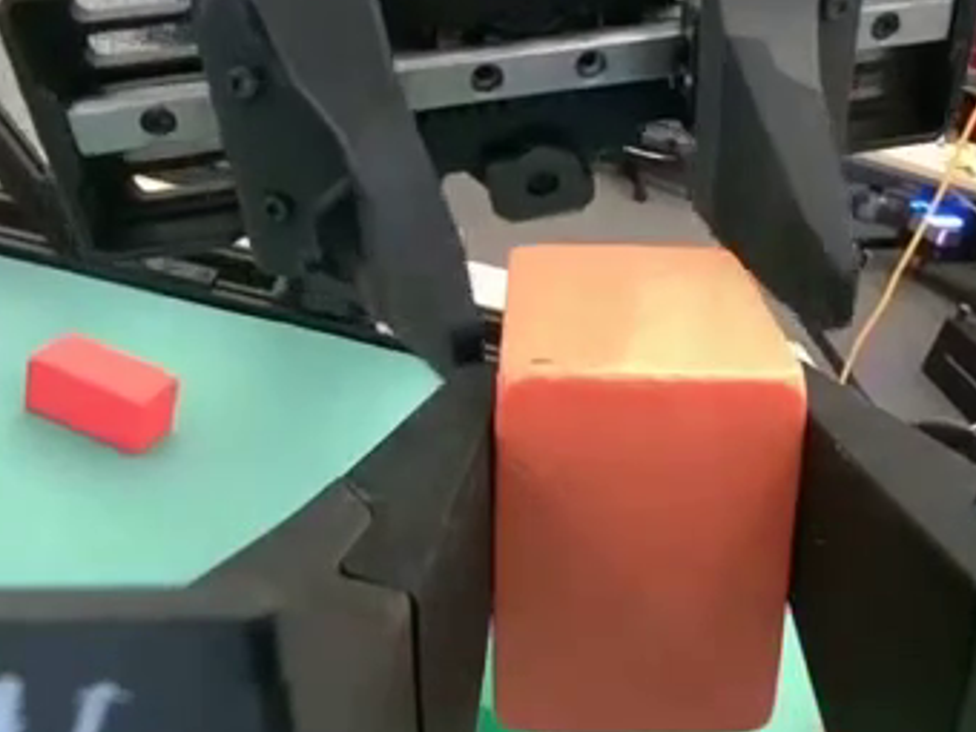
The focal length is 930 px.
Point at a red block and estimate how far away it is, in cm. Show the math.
Pixel: (101, 391)
Opposite edges: (29, 361), (171, 422)
Size in pixels = sqrt((171 - 29)**2 + (422 - 361)**2) = 155 px
Actual size ~ 6.7 cm
Depth = focal length * actual size / size in pixels = 930 * 6.7 / 155 = 40.2 cm
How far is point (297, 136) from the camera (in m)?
0.162
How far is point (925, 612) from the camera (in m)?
0.066
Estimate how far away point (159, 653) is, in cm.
3.4
